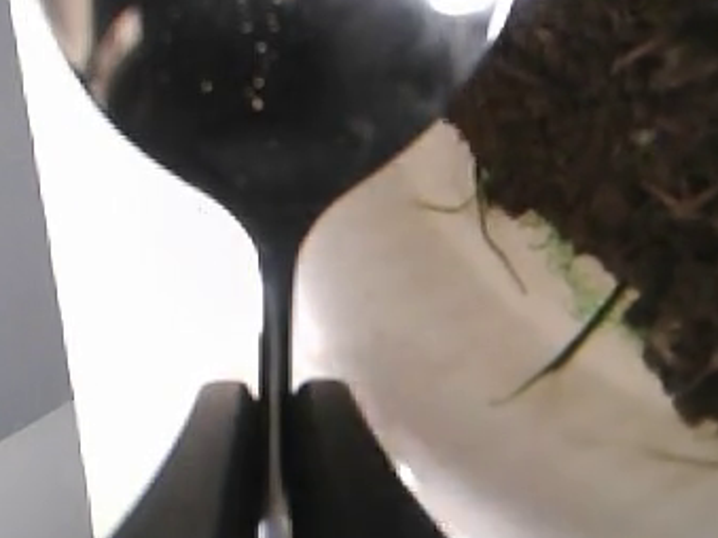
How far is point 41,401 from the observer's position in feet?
3.223

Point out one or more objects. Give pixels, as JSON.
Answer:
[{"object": "spoon", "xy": [265, 1]}, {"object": "soil", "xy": [691, 81]}]

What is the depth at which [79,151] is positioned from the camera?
1.290 ft

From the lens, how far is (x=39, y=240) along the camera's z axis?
87.2cm

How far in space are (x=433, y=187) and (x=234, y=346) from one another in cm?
14.2

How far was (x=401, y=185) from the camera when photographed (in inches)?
9.20

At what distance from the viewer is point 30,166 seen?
2.695 feet

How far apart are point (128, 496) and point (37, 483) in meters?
0.556

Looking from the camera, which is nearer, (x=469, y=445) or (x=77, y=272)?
(x=469, y=445)

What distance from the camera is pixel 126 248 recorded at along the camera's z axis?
395 millimetres

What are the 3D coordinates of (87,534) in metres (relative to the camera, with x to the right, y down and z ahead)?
(-0.293, 0.286, 1.132)

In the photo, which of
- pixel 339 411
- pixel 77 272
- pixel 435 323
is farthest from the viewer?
pixel 77 272

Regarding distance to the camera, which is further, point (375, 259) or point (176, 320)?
point (176, 320)

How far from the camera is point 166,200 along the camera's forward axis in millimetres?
353

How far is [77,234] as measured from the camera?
1.413 feet

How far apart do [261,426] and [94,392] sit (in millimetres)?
416

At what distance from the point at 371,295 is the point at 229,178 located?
145 millimetres

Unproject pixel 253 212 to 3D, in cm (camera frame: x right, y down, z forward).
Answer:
(-1.1, -0.6, 10.8)
